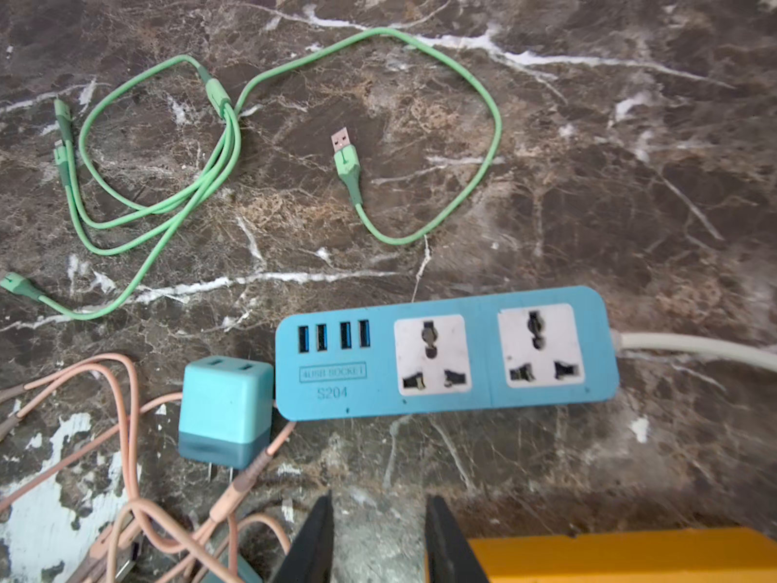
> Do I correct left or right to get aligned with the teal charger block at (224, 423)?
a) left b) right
a)
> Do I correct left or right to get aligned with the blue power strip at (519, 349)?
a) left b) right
b)
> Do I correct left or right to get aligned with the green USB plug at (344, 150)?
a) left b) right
a)
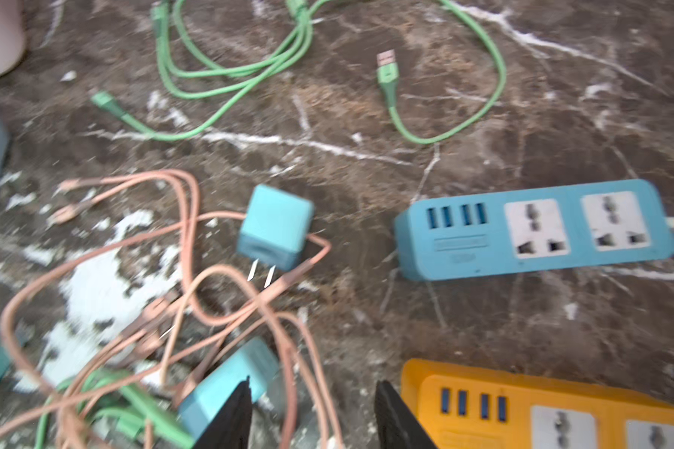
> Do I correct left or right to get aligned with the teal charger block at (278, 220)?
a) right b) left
b)
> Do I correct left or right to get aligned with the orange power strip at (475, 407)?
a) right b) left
a)
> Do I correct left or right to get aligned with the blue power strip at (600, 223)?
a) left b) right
b)
